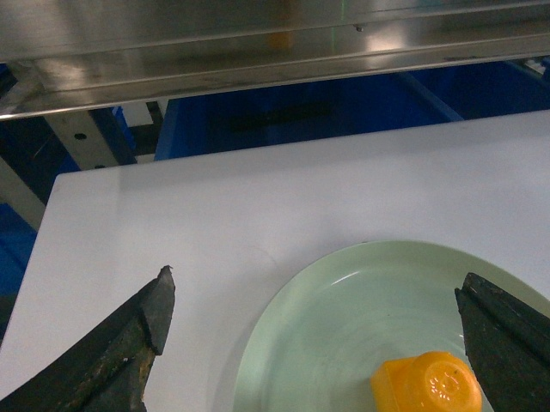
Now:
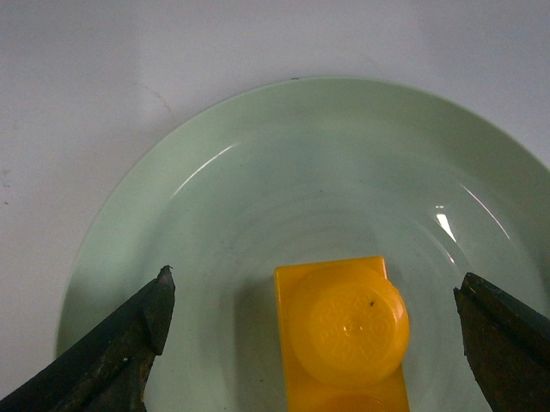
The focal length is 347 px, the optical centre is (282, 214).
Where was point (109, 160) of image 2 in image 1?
[237, 298]
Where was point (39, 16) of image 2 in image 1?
[185, 206]
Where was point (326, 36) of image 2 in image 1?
[372, 211]
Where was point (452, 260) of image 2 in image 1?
hidden
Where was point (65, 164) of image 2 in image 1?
[206, 302]
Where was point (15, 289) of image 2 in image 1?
[174, 397]
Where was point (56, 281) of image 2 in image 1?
[204, 389]
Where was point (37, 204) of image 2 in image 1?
[188, 332]
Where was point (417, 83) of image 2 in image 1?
[438, 238]
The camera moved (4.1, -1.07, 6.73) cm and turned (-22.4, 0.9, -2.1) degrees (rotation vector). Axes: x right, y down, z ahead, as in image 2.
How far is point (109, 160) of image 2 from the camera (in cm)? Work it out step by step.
In image 1: (237, 298)
Lens distortion: small
With the camera's turn undone = (237, 298) rotated by (22.4, -0.9, 2.1) degrees = (232, 159)
Disparity in x = 232 - 109 = 123 px
Pixels from centre = 232 - 282 = -50 px
Depth = (focal length * move right - pixels from centre * move ahead) / disparity = (347 * 4.1 - (-50) * 6.73) / 123 = (1422.7 - (-336.5)) / 123 = 1759.2 / 123 = 14.3 cm
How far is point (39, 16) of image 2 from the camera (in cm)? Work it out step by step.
In image 1: (185, 206)
Lens distortion: small
With the camera's turn undone = (185, 206) rotated by (22.4, -0.9, 2.1) degrees = (173, 57)
Disparity in x = 173 - 39 = 134 px
Pixels from centre = 173 - 282 = -109 px
Depth = (focal length * move right - pixels from centre * move ahead) / disparity = (347 * 4.1 - (-109) * 6.73) / 134 = (1422.7 - (-733.57)) / 134 = 2156.27 / 134 = 16.1 cm
